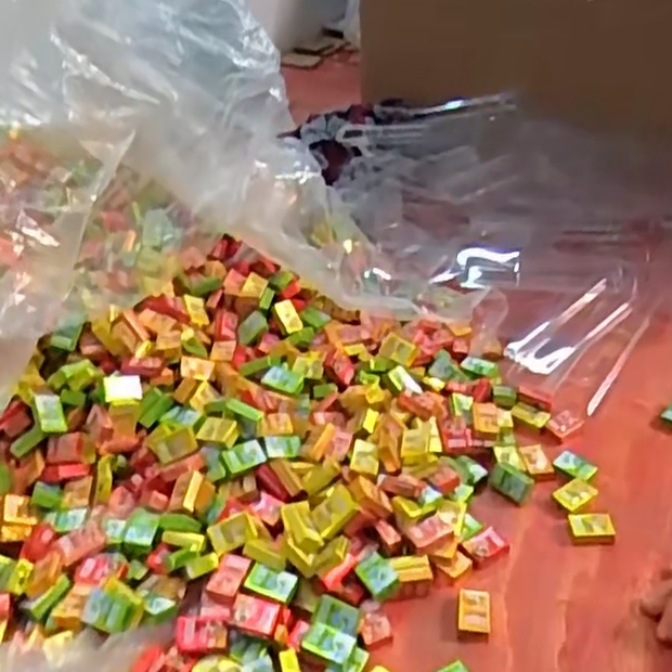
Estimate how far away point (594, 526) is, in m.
0.457
